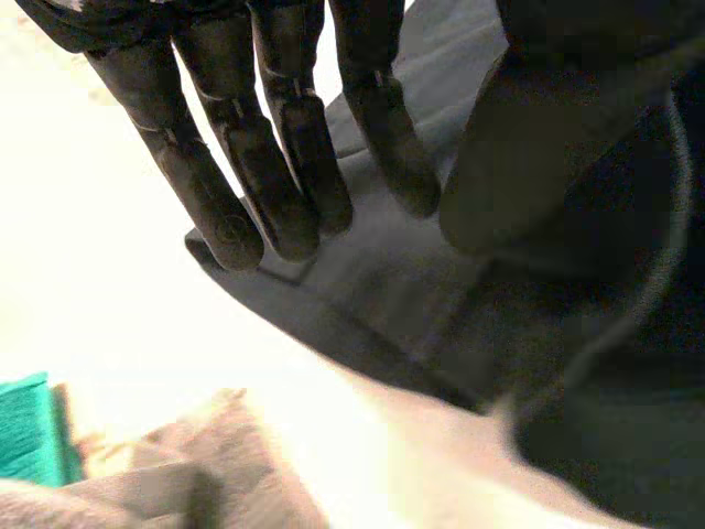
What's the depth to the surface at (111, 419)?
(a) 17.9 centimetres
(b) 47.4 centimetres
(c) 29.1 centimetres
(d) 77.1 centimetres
(c) 29.1 centimetres
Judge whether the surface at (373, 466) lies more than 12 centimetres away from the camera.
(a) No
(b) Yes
(b) Yes
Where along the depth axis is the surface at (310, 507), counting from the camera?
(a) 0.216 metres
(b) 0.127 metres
(a) 0.216 metres
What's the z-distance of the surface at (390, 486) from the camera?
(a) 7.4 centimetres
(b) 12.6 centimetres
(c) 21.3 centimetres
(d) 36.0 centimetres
(c) 21.3 centimetres
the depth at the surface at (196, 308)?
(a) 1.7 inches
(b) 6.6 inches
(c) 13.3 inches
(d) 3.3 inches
(c) 13.3 inches
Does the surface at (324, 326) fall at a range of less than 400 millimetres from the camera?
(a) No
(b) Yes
(b) Yes
